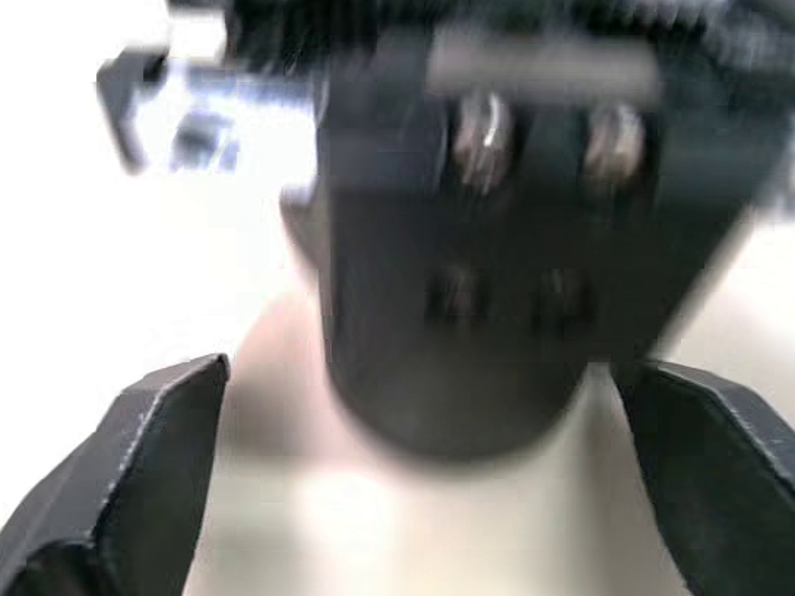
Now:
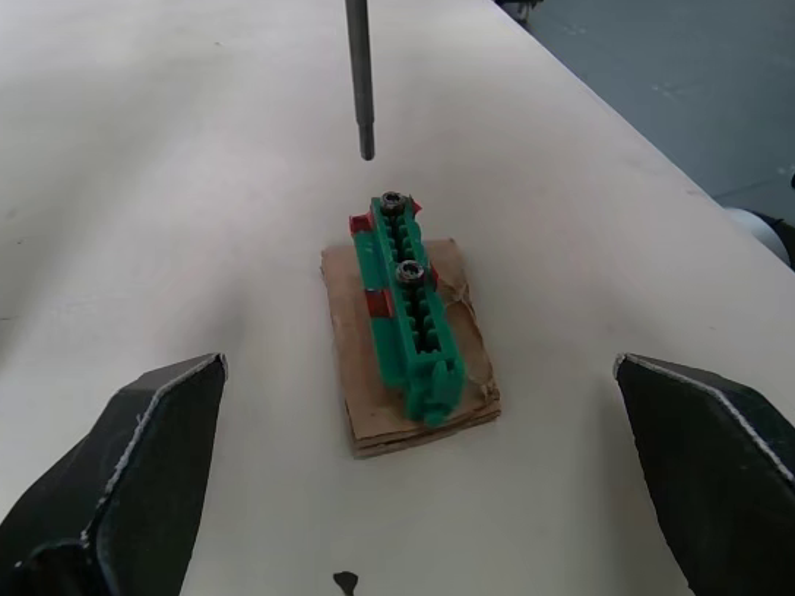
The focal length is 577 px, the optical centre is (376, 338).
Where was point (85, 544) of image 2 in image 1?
on the gripper
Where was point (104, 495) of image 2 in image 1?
on the gripper
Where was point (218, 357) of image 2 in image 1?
on the gripper
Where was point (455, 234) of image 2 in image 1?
out of view
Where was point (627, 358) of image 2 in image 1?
on the gripper
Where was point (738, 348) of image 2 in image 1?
out of view
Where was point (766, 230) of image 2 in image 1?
out of view
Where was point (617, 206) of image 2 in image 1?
out of view
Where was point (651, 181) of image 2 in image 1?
out of view
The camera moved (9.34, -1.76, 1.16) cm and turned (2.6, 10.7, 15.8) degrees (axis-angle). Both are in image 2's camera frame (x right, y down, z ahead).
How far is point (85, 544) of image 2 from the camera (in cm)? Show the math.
Same point in image 1: it moves with the camera, so can't triangulate
Depth: about 5.6 cm
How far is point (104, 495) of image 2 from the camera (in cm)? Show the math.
Same point in image 1: it moves with the camera, so can't triangulate
Depth: about 6.0 cm
